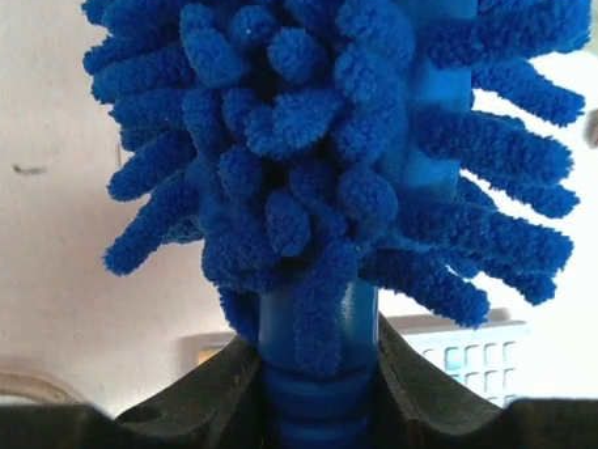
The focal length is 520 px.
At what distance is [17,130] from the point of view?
8.26 inches

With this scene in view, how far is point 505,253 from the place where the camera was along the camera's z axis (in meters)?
0.080

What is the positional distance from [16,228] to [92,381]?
68mm

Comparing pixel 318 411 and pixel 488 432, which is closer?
pixel 488 432

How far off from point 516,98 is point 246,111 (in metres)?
0.050

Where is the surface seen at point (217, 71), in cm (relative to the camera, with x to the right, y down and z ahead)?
(-1.3, -2.5, 8.5)

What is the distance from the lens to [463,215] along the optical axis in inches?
3.24

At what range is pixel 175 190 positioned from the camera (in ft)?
0.316

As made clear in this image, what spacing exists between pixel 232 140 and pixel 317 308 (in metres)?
0.032

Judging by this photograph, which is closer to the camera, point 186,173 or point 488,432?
point 488,432

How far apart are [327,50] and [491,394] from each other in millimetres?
212

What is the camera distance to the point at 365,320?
9.5 centimetres

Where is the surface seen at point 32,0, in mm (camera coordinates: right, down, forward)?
(-106, -89, 214)

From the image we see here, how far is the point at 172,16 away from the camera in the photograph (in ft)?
0.315

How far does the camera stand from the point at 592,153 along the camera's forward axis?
0.278m

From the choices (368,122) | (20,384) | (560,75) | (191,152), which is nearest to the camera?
(368,122)

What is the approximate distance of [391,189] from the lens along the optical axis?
82mm

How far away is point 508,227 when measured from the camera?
8.0 cm

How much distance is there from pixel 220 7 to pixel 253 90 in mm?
16

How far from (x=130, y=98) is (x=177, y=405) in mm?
59

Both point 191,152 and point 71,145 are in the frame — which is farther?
point 71,145

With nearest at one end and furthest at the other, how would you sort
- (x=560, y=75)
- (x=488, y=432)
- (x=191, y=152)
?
(x=488, y=432) → (x=191, y=152) → (x=560, y=75)

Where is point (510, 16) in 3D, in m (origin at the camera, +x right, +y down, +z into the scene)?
(0.032, -0.032, 0.078)
